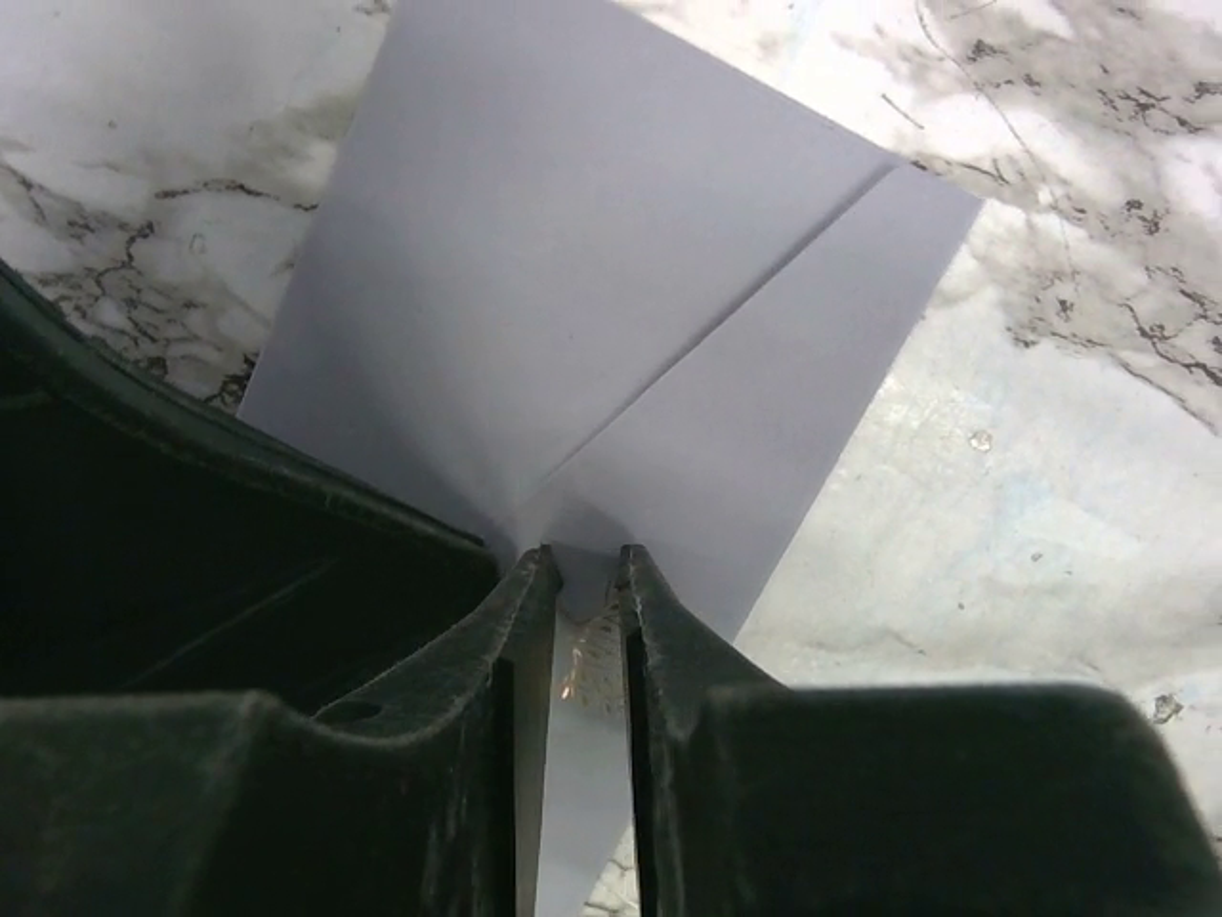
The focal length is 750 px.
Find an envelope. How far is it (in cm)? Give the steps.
Position in the image: (608, 291)
Endpoints: (335, 173), (843, 445)
Span in pixels = √((843 - 335)² + (445 - 173)²) = 576 px
True span ≈ 11.1 cm
Depth = focal length · true span / span in pixels = 750 · 11.1 / 576 = 14.5 cm
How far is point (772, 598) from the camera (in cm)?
15.7
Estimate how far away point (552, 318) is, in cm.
14.4
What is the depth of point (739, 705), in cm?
3.4
